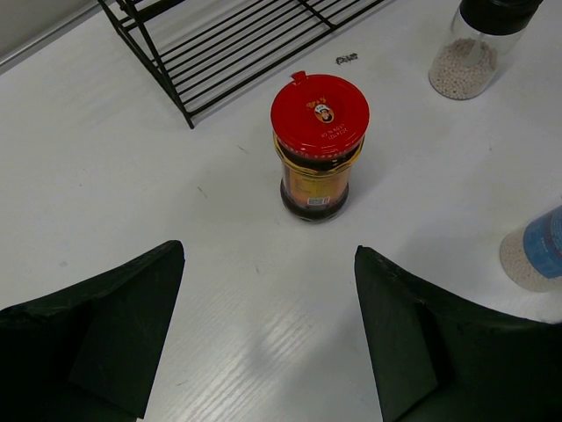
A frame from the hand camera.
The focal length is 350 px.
What's the depth of the black-capped bottle @ <479, 44> in this frame?
Answer:
I'd estimate 32.4 cm.
The black-capped bottle @ <479, 44> and pixel <394, 122>: distance?
Answer:
The distance is about 10.3 cm.
Am I right that pixel <183, 338> is closer to the camera than pixel <57, 214>, or not?
Answer:
Yes
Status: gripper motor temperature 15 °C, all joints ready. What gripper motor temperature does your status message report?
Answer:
The gripper motor temperature is reported as 15 °C.
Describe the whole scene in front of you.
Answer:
A jar with a red lid stands on a pale, smooth surface, with the two dark fingers of my gripper reaching in from the bottom of the view. A black wire rack sits at the top, and a clear container with a black cap and pale grains inside is at the upper right. Part of another container, with a blue section, is at the right edge.
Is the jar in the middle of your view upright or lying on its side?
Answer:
The jar is standing upright.
what is distance of pixel <209, 13> to the camera
Answer:
The depth is 46.3 cm.
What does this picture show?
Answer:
It shows a red-lidded jar on a pale surface beyond my open gripper, with a black wire rack and two other containers nearby.
